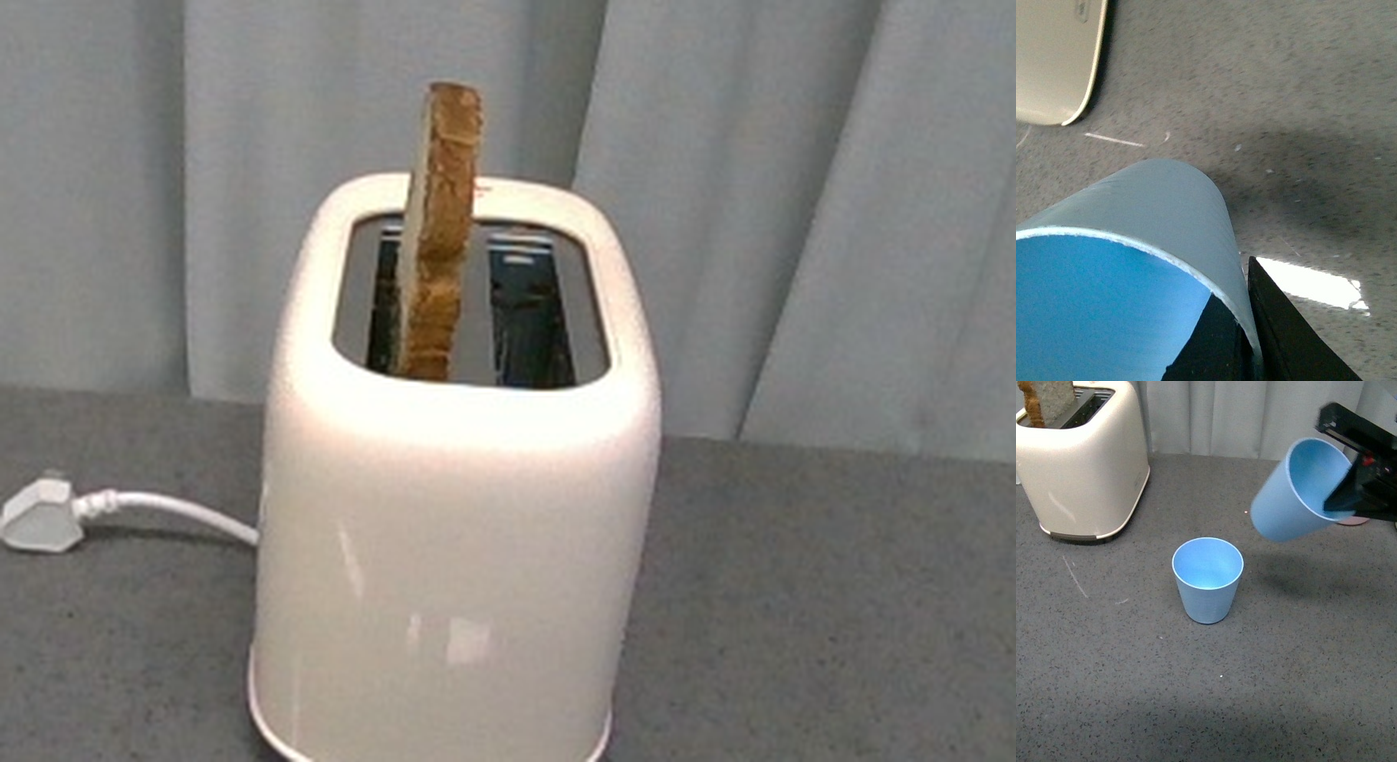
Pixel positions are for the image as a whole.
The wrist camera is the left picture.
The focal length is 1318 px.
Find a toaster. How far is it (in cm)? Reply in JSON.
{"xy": [459, 514], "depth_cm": 40.5}
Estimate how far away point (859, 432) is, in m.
0.711
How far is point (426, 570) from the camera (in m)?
0.417
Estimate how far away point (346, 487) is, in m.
0.407
